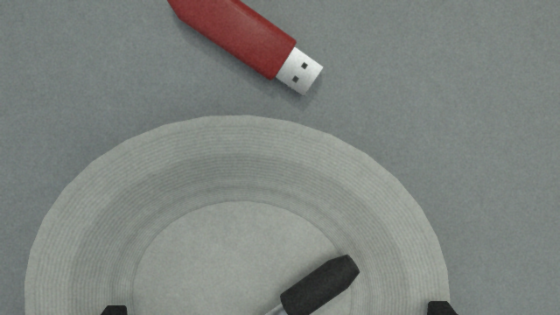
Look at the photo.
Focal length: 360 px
### If I drew a straight line from the plug at (x=318, y=287) to the plate at (x=232, y=226), how long would it be?
3.9 cm.

### Distance from pixel (x=20, y=14) to pixel (x=347, y=290)?
15.5 cm.

### If you stretched a string from pixel (x=112, y=73) straight to pixel (x=387, y=133), how long would it be?
10.1 cm.

### how far away is the plug at (x=318, y=287) from the camera in this shot
12.9 cm.

### Give me the depth of the plate at (x=232, y=226).
13.7 cm.

### What is the distance between the camera and pixel (x=387, y=133)?
13.3 cm.

### Estimate the true distance between pixel (x=294, y=5) and pixel (x=24, y=21).
9.1 cm.

### Could you figure out which of pixel (x=347, y=290) and pixel (x=20, y=14) is farther away?
Pixel (x=347, y=290).

